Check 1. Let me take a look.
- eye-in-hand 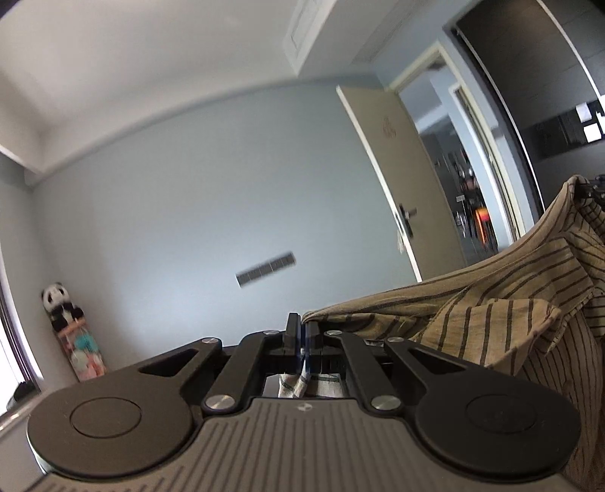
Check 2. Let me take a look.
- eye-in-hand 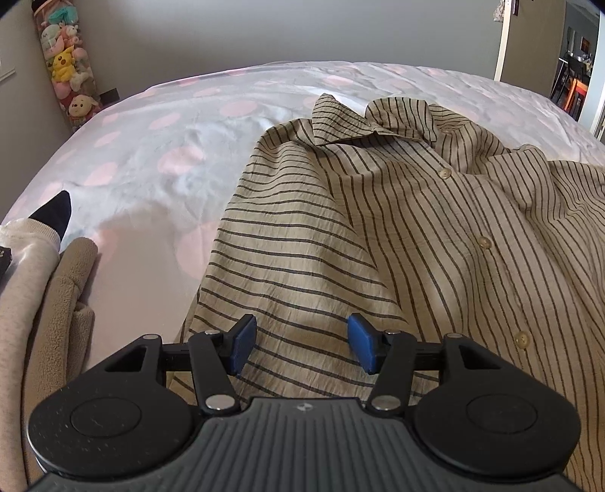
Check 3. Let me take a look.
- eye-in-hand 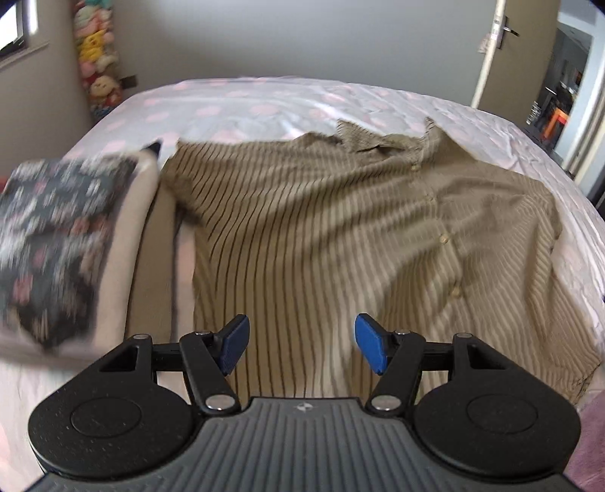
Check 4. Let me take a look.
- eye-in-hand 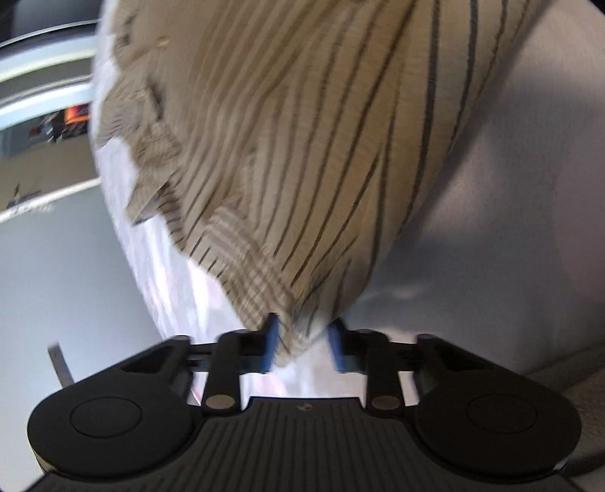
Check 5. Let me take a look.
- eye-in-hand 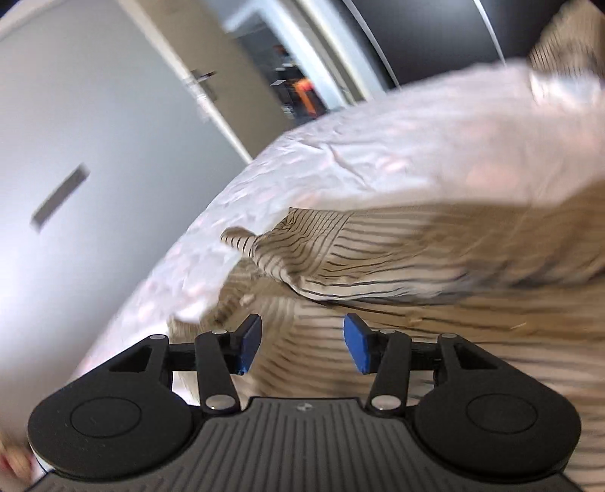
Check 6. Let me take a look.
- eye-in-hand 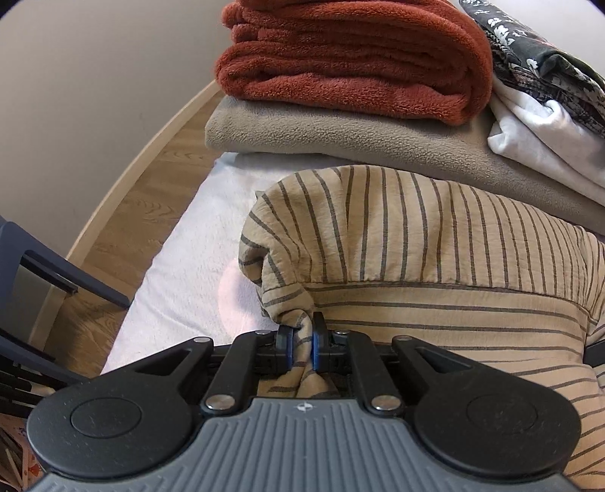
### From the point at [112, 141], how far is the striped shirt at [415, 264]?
~1.06 meters

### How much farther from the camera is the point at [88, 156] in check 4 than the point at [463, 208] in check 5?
1.16 meters

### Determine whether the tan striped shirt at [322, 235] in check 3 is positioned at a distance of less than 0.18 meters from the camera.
no

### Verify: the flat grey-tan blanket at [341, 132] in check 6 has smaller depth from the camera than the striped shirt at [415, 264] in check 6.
no

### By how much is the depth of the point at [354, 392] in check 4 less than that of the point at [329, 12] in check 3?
1.01 meters

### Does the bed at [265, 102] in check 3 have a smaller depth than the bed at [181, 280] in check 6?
no

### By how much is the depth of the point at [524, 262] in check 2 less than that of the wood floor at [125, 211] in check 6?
0.67 meters

